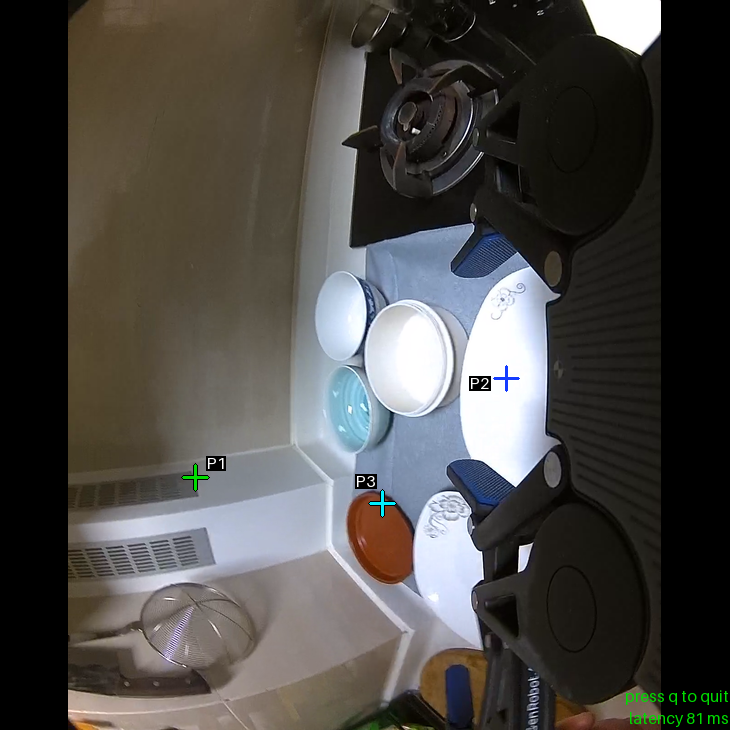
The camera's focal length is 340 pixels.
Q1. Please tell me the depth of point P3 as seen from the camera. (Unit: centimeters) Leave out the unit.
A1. 48.0

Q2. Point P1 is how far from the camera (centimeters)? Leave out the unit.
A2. 48.3

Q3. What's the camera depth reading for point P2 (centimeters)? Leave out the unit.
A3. 30.2

